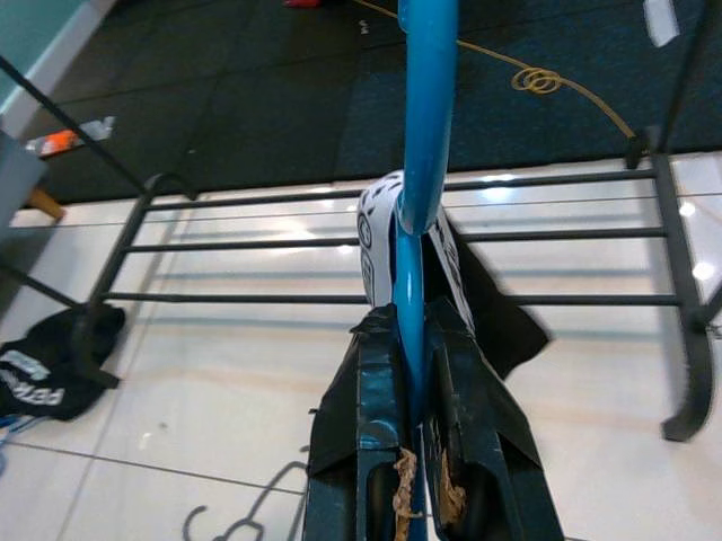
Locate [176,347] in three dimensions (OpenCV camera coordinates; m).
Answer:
(-0.379, 0.165, 0.933)

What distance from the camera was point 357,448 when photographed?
6.5 cm

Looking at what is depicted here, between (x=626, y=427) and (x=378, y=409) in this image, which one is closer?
(x=378, y=409)

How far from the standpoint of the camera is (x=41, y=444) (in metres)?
0.914

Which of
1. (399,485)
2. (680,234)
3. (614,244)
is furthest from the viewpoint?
(614,244)

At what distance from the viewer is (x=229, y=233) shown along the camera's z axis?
1.052m

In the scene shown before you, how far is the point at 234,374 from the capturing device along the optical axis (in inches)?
33.90

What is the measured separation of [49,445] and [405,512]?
110.0cm

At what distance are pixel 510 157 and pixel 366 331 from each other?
3.003 ft

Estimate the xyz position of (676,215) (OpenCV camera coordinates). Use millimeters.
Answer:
(446, -73, 647)

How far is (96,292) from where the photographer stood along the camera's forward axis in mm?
883

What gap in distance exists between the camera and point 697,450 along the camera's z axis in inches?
23.73

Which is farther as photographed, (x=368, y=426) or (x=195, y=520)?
(x=195, y=520)

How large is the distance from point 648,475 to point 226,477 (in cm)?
63.2

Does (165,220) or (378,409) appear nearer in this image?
(378,409)

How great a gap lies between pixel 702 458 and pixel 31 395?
1.166m

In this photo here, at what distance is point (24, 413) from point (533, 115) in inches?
47.68

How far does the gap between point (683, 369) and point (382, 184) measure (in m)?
0.731

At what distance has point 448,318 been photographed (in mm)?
90

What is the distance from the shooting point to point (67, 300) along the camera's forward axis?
32.82 inches

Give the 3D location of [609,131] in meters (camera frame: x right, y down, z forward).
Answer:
(0.476, -0.261, 0.877)

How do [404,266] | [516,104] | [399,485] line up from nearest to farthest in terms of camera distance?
[399,485] < [404,266] < [516,104]

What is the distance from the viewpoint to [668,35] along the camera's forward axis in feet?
3.100
